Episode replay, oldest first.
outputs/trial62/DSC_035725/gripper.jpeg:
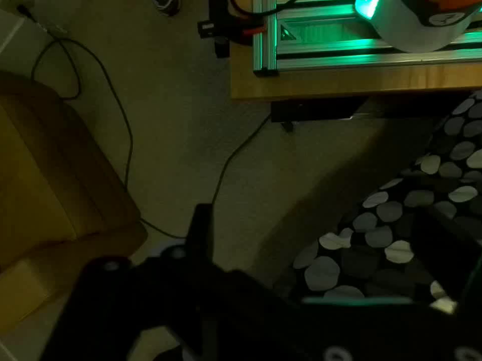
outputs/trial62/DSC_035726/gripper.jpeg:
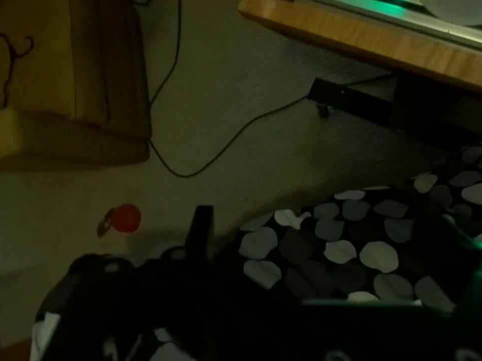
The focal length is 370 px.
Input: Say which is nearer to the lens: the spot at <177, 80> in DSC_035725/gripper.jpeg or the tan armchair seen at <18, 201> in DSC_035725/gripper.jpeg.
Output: the tan armchair seen at <18, 201> in DSC_035725/gripper.jpeg
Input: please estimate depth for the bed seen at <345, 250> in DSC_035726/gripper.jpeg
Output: 59 centimeters
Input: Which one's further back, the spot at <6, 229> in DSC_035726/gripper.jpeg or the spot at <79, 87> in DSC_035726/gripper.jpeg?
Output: the spot at <6, 229> in DSC_035726/gripper.jpeg
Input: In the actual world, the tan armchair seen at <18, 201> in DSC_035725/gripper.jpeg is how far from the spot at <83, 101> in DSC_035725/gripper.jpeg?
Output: 54 centimeters
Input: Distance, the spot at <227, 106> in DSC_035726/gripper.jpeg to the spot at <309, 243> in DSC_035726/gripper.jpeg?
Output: 88 centimeters
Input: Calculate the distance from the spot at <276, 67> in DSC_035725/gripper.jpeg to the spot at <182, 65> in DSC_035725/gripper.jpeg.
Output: 94 centimeters
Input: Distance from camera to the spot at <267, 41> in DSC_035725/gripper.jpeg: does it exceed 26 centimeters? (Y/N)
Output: Y
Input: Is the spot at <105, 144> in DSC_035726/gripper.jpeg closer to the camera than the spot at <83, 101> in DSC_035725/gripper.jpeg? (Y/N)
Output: Y
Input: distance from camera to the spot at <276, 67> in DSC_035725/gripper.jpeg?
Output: 58 centimeters
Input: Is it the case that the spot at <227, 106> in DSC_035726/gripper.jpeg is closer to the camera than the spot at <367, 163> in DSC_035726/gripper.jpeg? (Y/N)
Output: N
